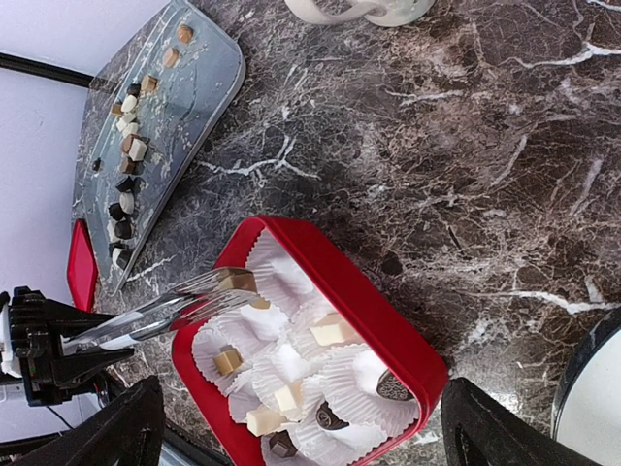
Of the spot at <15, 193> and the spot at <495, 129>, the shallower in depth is the spot at <495, 129>.
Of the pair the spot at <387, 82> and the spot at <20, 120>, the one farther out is the spot at <20, 120>.
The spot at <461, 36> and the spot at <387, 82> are 70 mm apart.
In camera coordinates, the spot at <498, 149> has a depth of 187 mm.
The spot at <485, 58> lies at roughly 190 mm from the camera.
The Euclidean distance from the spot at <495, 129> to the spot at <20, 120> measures 995 mm.
